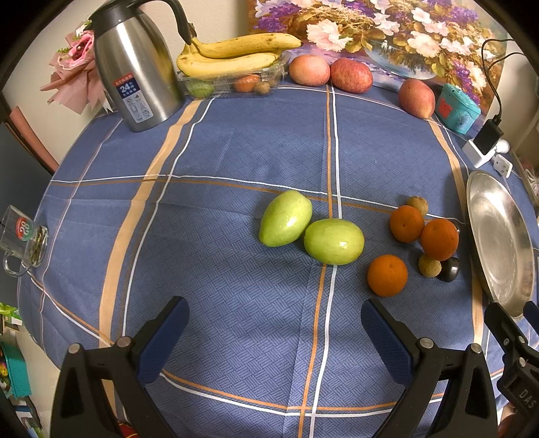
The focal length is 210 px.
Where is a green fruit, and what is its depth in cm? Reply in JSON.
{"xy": [287, 215], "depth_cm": 16.7}
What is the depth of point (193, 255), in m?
0.191
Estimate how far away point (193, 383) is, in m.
0.143
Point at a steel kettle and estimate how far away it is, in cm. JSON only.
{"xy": [148, 89], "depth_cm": 21.9}
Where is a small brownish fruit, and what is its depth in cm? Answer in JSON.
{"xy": [429, 267], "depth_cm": 15.9}
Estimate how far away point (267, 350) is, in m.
0.155
